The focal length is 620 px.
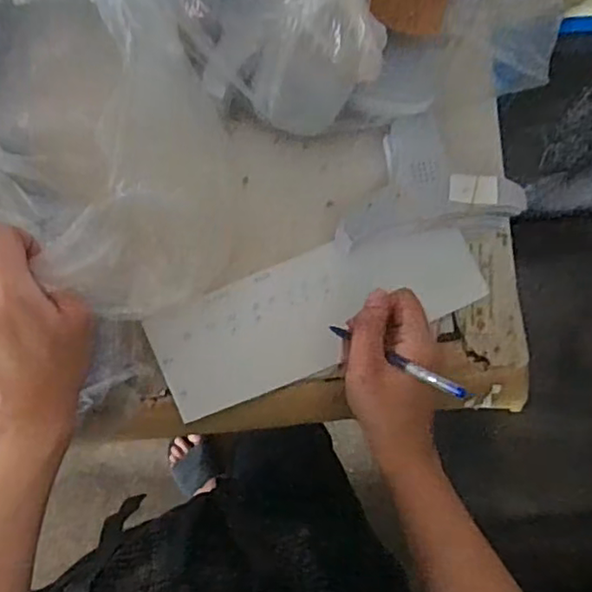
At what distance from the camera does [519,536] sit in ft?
4.54

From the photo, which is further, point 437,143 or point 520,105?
point 520,105

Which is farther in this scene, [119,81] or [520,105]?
[520,105]

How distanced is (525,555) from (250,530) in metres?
1.12

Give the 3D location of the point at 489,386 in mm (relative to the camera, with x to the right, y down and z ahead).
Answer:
(167, 80, 551)

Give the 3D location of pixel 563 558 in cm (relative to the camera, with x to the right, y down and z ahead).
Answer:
(58.9, 58.2, 137.1)

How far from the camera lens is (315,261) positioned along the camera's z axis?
1.807ft

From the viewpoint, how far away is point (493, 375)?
552 mm

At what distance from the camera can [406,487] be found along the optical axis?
44.7cm

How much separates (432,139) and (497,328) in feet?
0.56

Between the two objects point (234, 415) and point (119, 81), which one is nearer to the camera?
point (119, 81)

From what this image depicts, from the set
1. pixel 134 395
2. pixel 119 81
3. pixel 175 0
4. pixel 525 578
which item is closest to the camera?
pixel 119 81

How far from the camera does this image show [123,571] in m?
0.44

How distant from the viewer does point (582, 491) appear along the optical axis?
1.39 meters

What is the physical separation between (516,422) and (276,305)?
108.3 cm

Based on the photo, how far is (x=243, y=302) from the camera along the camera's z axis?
0.54 meters

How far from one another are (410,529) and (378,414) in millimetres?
84

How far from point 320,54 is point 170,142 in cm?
12.3

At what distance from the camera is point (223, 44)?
1.644ft

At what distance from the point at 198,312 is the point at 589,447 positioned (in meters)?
1.17

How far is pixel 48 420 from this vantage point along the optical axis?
381 mm

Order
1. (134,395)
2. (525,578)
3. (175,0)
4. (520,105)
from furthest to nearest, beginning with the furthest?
1. (525,578)
2. (520,105)
3. (134,395)
4. (175,0)

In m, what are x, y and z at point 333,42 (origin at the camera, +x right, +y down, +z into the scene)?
(0.024, -0.173, 0.455)
